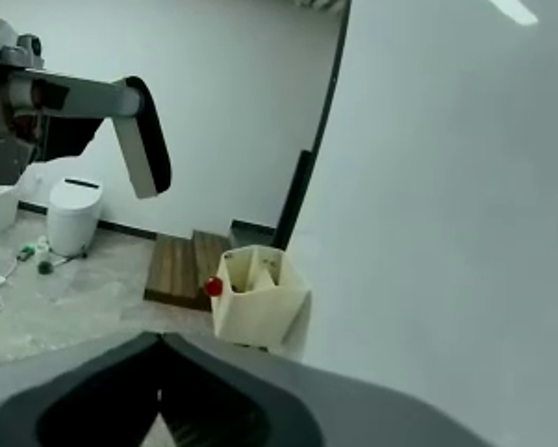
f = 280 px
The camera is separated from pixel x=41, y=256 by 147.2 cm.
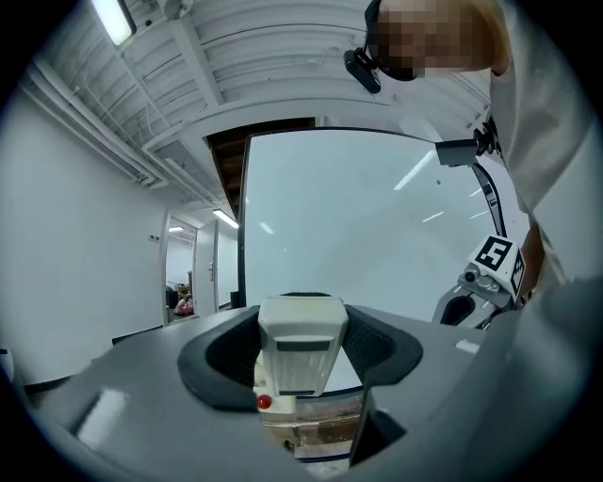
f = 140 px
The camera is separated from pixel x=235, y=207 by 205.3 cm.
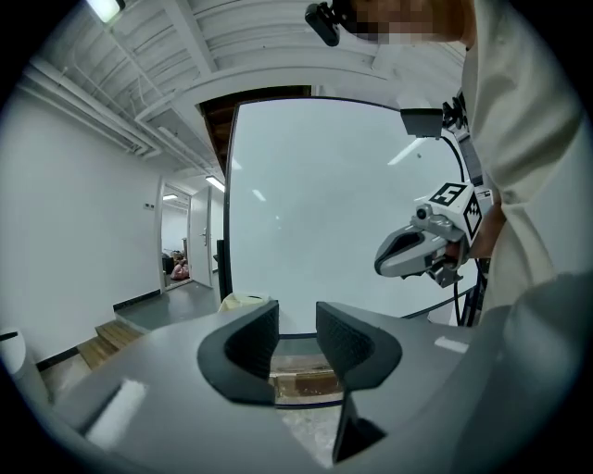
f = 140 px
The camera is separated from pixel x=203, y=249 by 251.4 cm.
